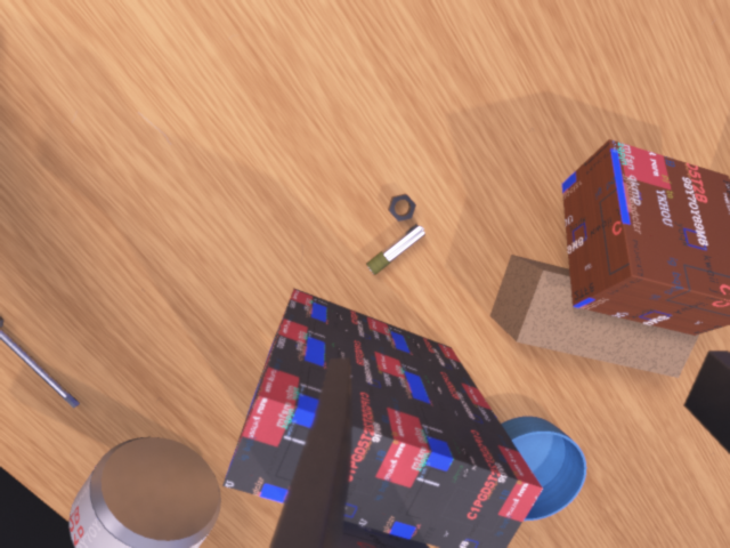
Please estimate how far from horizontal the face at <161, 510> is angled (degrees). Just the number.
90

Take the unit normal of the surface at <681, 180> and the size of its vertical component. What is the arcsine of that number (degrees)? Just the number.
50

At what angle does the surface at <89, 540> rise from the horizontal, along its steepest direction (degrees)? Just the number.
29

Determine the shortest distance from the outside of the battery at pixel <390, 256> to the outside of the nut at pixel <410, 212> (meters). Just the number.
0.005

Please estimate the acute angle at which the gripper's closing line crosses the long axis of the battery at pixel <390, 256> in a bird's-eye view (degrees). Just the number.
37

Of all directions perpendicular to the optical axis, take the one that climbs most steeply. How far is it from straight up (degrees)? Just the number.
75

